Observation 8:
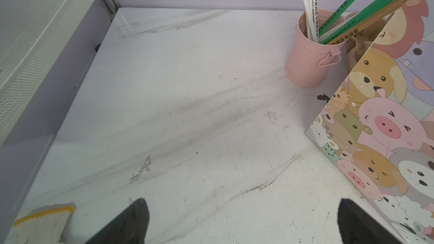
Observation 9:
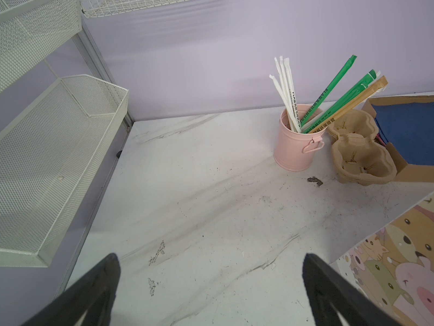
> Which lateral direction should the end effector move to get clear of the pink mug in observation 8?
left
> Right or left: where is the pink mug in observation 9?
right
